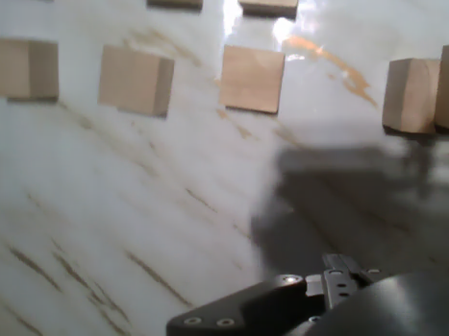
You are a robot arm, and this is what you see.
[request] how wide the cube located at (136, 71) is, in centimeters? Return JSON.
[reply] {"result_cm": 6.1}
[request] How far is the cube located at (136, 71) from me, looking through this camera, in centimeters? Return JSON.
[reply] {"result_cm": 36.1}
